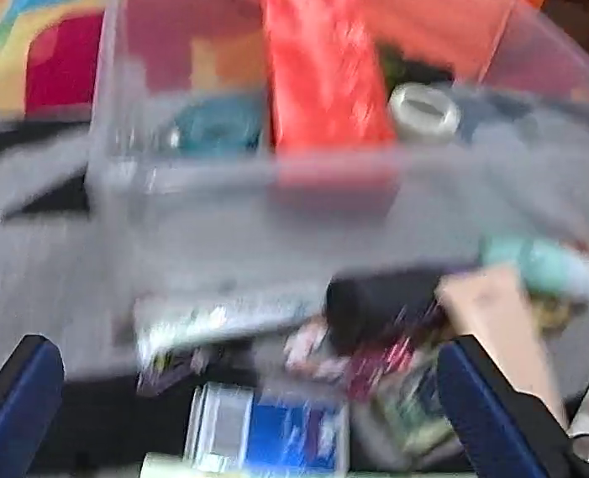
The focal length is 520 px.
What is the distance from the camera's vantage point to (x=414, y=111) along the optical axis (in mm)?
274

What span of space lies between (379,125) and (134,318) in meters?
0.138

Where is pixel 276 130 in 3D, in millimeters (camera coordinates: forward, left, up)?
(223, 8, 48)

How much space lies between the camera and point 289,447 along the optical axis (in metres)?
0.158

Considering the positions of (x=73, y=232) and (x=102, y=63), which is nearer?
(x=102, y=63)

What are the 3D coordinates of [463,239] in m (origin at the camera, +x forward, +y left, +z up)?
(0.209, -0.071, -0.001)

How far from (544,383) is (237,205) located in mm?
124

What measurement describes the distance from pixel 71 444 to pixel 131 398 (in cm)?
2.7

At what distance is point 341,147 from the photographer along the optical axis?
22.1 centimetres

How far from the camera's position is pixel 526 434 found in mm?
76

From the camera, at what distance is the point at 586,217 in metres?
0.227

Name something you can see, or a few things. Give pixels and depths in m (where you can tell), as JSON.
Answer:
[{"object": "red box", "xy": [323, 71], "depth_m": 0.240}, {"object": "clear plastic bin", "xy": [384, 155]}]

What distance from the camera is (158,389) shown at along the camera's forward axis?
17.1 cm

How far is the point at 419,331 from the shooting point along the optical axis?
186 mm

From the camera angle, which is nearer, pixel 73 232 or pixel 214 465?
pixel 214 465

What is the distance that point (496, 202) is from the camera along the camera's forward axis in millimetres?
192

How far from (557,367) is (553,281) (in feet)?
0.124
